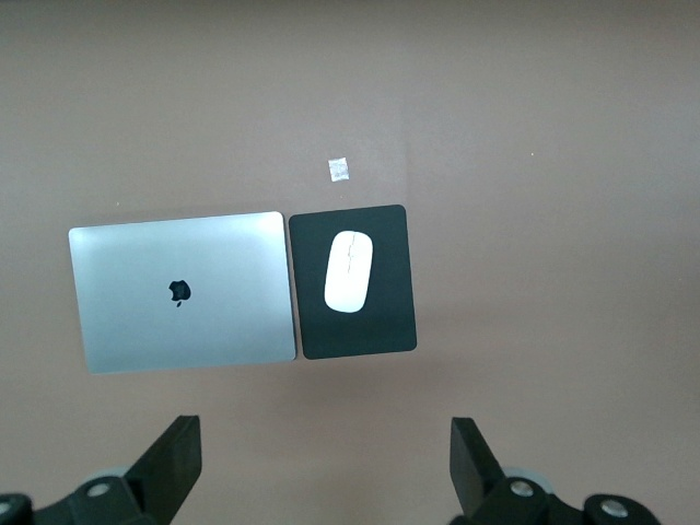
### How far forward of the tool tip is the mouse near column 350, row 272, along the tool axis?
0.426 metres

